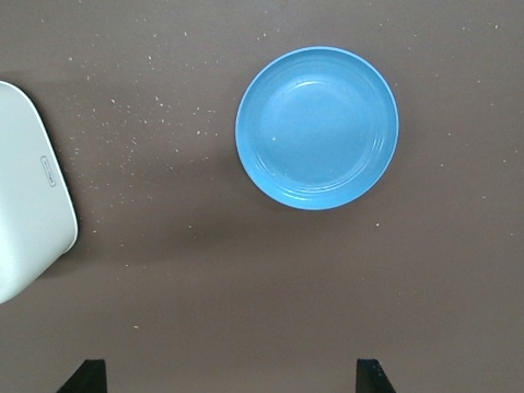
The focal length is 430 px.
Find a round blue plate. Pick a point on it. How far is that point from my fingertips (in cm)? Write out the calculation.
Where the fingertips would meet: at (233, 368), depth ≈ 16.4 cm
Round blue plate: at (317, 122), depth ≈ 52.7 cm
Forward = object depth − fingertip depth = 52.7 − 16.4 = 36.3 cm
Right of the fingertips ≈ 8.2 cm
Down from the fingertips ≈ -16.9 cm
Straight-line distance = √(forward² + right² + down²) = √(36.3² + 8.2² + (-16.9)²) = 40.9 cm
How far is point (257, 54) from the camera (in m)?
0.506
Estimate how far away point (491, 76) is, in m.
0.518
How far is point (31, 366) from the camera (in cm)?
64.5
